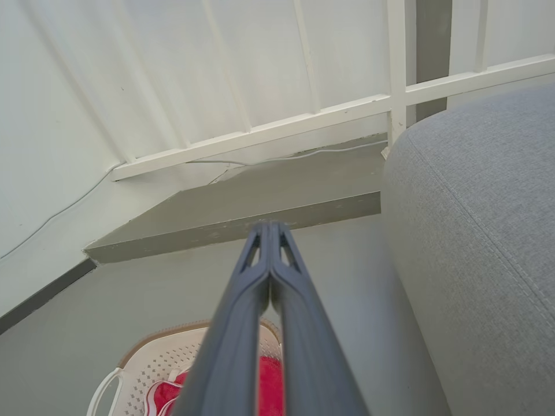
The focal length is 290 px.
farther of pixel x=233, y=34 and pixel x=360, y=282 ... pixel x=233, y=34
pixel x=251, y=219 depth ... 30.5 inches
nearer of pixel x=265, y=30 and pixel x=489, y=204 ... pixel x=489, y=204
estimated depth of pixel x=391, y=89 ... 27.7 inches
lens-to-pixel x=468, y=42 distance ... 30.1 inches
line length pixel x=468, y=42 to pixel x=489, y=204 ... 29.1 inches
